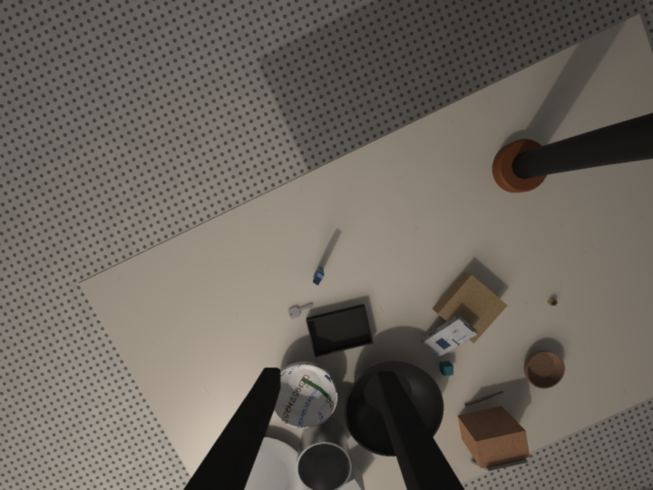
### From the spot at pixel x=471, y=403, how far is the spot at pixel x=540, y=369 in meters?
0.147

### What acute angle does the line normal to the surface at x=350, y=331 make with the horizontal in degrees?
90

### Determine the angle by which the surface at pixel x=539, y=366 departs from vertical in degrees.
90

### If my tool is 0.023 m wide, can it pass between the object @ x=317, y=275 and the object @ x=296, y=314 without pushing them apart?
Yes.

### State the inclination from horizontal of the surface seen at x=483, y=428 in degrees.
90

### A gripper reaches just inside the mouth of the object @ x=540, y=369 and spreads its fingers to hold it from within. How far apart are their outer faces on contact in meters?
0.068

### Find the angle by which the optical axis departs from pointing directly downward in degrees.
6

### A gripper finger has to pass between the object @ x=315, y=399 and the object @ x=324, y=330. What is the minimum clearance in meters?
0.009

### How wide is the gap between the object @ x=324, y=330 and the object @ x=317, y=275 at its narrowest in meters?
0.068

